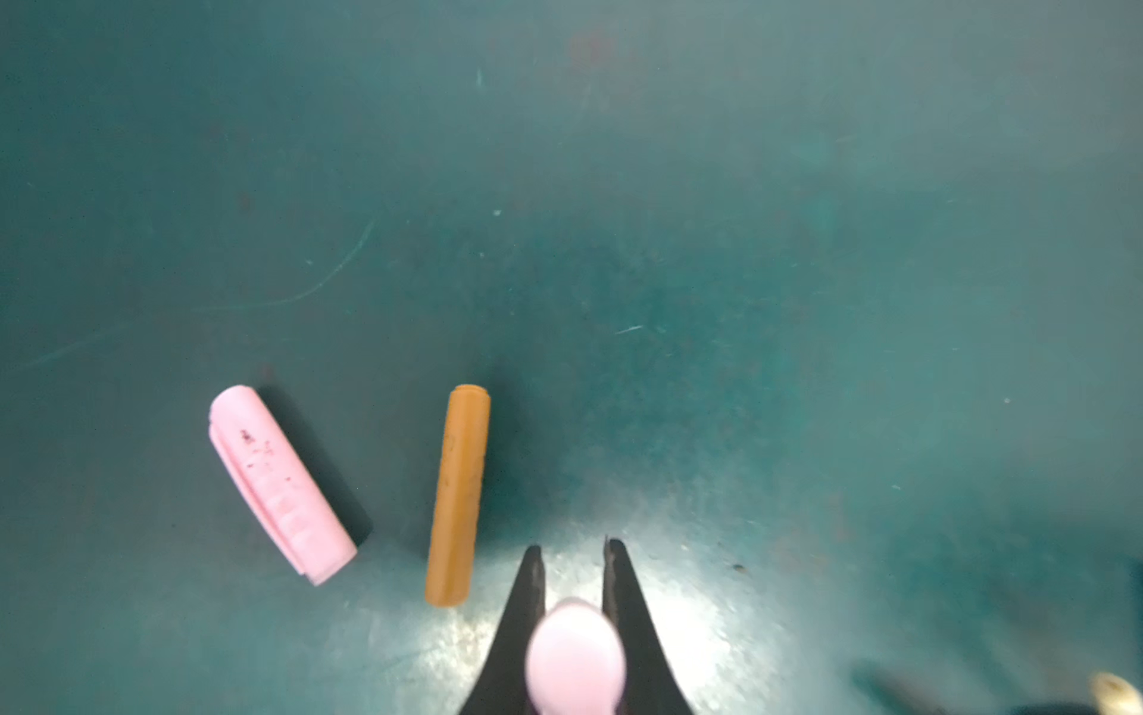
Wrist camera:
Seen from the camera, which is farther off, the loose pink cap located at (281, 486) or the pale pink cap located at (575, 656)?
the loose pink cap
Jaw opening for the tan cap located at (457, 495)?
0.013m
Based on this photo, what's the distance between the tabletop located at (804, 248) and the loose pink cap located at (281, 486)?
0.197m
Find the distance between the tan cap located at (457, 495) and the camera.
0.118m
